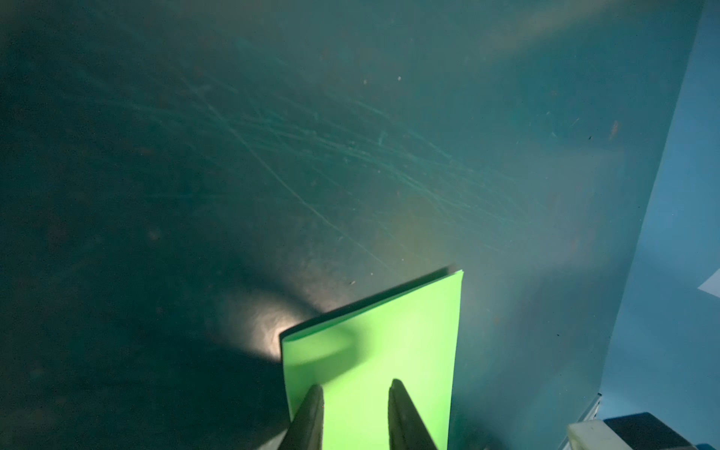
Looking through the camera, the spot at pixel (462,106) is about 0.112 m away.
The distance between the camera and the spot at pixel (179,414) comes out to 0.071 m.
Depth comparison of the spot at pixel (447,353) and the spot at pixel (595,59): the farther is the spot at pixel (595,59).
The direct distance between the spot at pixel (447,353) and the spot at pixel (179,414) works out to 0.126 m.
Measured point to point, the spot at pixel (445,314) and the spot at pixel (462,106) are 0.096 m apart.
For the spot at pixel (205,194) versus the spot at pixel (617,215), the deeper object is the spot at pixel (617,215).
